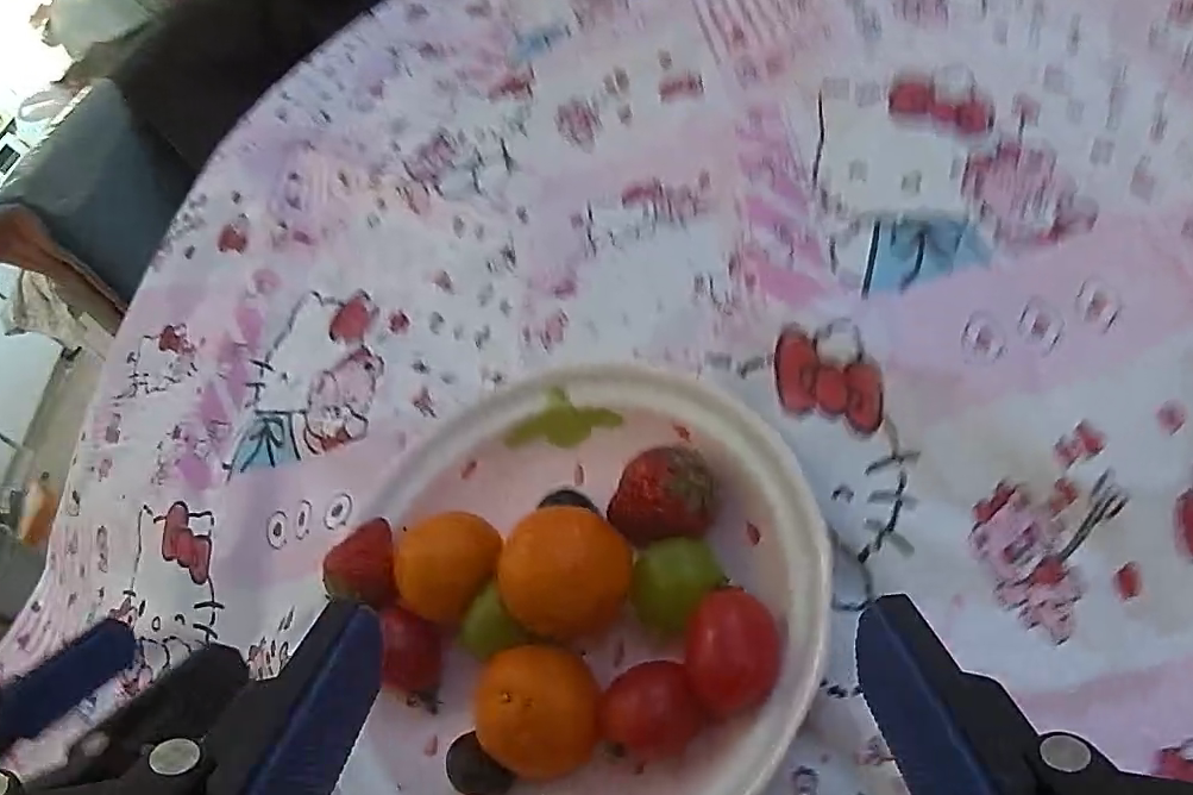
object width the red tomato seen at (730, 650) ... 28 mm
